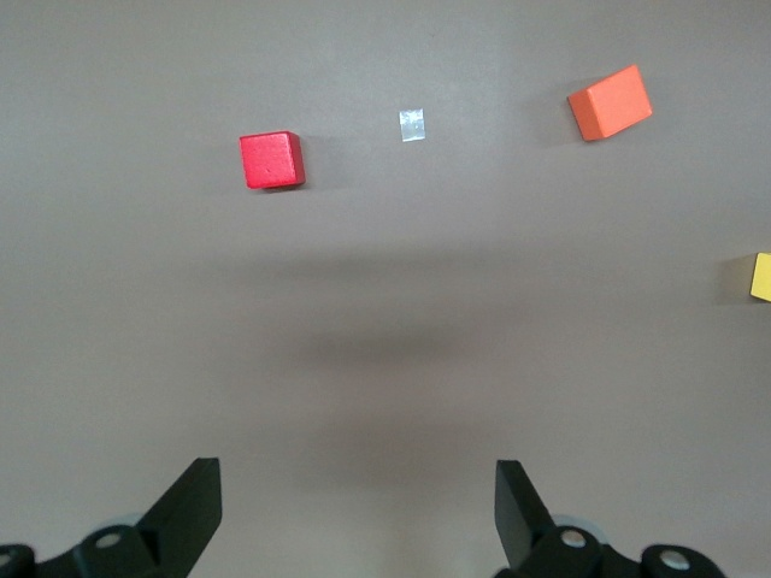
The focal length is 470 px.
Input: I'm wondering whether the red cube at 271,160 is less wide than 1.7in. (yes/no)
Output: No
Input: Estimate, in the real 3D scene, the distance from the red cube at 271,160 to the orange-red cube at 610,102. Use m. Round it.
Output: 0.33m
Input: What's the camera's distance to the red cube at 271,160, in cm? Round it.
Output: 45cm
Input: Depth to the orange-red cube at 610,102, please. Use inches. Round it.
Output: 17in
